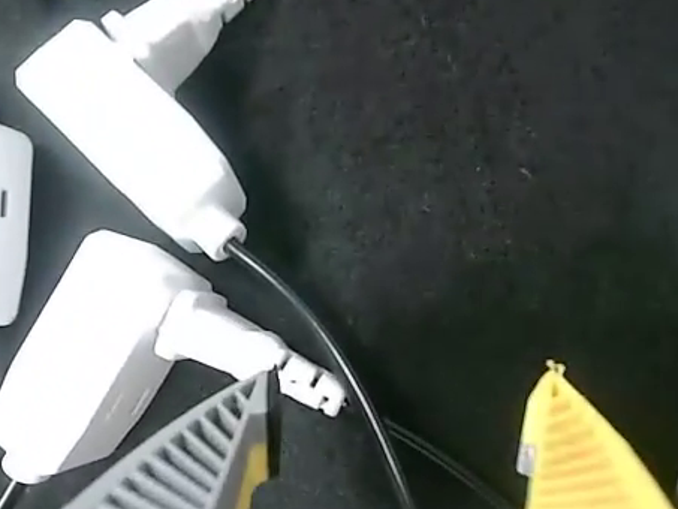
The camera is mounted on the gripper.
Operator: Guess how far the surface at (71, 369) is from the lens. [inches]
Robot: Roughly 5.1 in.
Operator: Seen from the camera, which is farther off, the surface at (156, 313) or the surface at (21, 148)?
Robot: The surface at (21, 148), I'd say.
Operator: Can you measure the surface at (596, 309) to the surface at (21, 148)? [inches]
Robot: My estimate is 5.3 in.
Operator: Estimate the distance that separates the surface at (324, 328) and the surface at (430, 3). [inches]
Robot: I'd say 3.0 in.
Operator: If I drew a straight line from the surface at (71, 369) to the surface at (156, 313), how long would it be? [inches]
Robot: That's roughly 0.8 in.
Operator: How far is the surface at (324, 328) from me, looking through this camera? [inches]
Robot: It's roughly 5.5 in from the lens.
